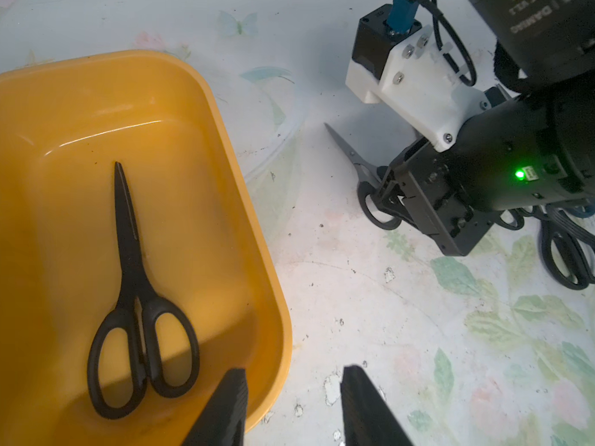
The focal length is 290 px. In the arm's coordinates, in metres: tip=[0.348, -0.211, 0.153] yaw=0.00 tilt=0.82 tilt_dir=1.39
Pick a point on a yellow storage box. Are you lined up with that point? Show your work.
Yellow storage box: pixel (3, 118)
Spot straight below the gripper: (262, 336)
Gap right in the image ≈ -0.183 m
Gap up in the image ≈ 0.134 m
Image right, in the arm's axes = (cos(yaw), sin(yaw)) = (cos(0.00), sin(0.00)) = (1.000, 0.000)
Image up, in the arm's axes = (-sin(yaw), cos(yaw)) = (0.000, 1.000)
Move = gap right · image right + gap up · image up = -0.183 · (1.000, 0.000) + 0.134 · (0.000, 1.000) = (-0.183, 0.134) m
Target = tip + move = (0.348, -0.211) + (-0.183, 0.134) = (0.165, -0.077) m
Length of the move = √((-0.183)² + 0.134²) = 0.227 m
Lined up (within 0.02 m)? 0.227 ≥ 0.02, so no
